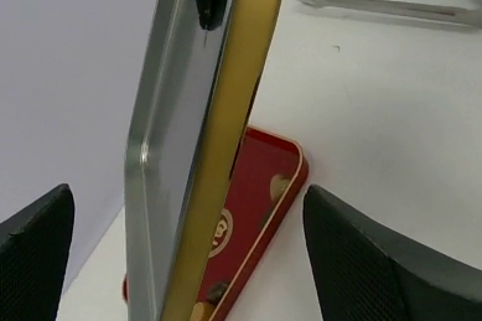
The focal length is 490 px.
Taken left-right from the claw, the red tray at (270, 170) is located 3.0 in right.
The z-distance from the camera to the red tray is 19.4 in.
